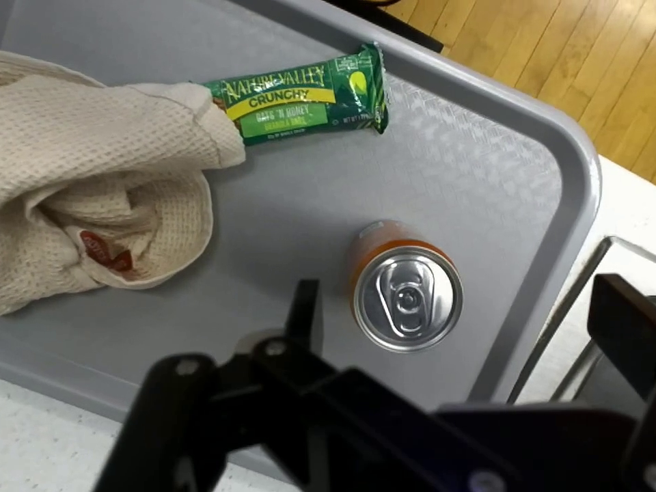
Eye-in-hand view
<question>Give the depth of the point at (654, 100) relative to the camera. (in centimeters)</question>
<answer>~112.7 cm</answer>
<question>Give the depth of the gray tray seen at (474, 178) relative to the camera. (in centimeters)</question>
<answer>~33.0 cm</answer>
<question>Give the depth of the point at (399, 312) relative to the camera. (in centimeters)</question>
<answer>~24.0 cm</answer>
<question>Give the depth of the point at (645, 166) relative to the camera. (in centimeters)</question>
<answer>~115.1 cm</answer>
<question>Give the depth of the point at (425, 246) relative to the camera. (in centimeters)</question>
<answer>~23.8 cm</answer>
